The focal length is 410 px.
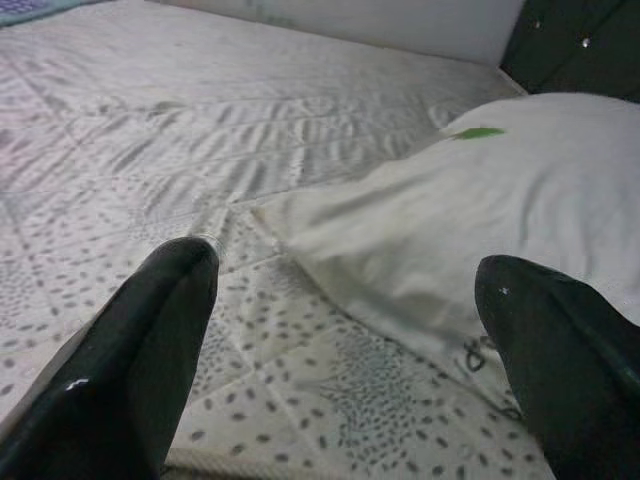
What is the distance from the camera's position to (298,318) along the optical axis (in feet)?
1.14

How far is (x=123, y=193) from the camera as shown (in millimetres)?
447

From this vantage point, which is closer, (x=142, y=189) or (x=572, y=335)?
(x=572, y=335)

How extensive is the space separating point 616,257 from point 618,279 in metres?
0.02

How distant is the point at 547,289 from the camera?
0.08 m

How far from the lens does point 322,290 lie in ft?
1.25

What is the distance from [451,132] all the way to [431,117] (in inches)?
17.98

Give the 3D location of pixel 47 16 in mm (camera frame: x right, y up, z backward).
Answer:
(-651, 526, -958)

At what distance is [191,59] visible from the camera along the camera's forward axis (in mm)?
879

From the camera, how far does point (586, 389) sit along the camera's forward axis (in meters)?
0.06

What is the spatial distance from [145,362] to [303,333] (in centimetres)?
27.9

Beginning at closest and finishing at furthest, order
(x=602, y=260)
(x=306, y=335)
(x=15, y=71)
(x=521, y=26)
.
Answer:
(x=602, y=260), (x=306, y=335), (x=15, y=71), (x=521, y=26)

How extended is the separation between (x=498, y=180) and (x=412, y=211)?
0.07 m

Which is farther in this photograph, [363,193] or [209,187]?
[209,187]

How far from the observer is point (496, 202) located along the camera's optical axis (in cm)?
29.6

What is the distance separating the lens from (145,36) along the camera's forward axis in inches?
37.89

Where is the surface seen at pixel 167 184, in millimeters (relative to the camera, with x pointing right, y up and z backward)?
(-183, 64, -477)

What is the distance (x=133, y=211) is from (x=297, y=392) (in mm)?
265

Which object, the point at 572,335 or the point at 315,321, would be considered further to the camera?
the point at 315,321

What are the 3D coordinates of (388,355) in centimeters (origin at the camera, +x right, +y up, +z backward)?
(5.4, -9.6, -33.6)

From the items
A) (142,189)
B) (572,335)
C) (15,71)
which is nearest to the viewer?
(572,335)

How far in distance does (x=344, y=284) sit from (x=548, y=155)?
0.641 feet

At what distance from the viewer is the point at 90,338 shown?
62 millimetres
